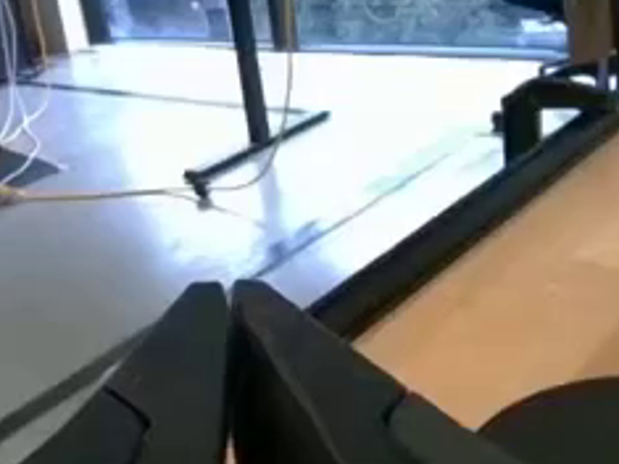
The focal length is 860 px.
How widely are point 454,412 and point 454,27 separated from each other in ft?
11.605

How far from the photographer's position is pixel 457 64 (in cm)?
385.1

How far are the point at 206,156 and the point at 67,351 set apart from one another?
1.346 metres

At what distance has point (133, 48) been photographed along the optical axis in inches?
198.60

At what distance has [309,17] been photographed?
413.9 centimetres

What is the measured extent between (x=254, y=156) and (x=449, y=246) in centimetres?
273.2

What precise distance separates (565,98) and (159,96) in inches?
139.93

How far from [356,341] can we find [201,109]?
11.321ft

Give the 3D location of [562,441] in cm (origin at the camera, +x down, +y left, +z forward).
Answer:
(7.4, -8.7, 33.0)

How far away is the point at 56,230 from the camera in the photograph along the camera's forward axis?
278.2 centimetres

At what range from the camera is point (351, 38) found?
4070 mm

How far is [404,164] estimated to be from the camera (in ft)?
9.832

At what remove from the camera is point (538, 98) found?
0.688 meters

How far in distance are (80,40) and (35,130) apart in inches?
61.43

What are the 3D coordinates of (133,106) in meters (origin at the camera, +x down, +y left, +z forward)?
(-0.598, 0.847, 3.985)

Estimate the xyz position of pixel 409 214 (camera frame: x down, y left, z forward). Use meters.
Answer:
(-0.055, -0.283, 2.645)

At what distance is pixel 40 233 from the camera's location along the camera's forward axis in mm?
2770

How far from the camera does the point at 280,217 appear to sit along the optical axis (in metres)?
2.716
